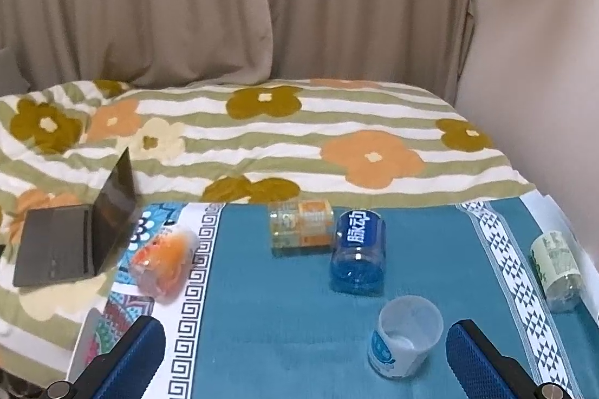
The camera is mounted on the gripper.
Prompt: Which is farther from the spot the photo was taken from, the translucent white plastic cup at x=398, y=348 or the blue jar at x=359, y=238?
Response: The blue jar

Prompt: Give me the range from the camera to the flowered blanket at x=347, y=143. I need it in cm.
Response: Approximately 97.4 cm

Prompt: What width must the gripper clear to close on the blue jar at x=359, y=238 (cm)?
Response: Approximately 6.0 cm

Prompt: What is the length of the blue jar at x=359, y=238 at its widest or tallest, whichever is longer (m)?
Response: Approximately 0.102 m

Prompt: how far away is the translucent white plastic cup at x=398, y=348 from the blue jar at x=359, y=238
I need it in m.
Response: Approximately 0.140 m

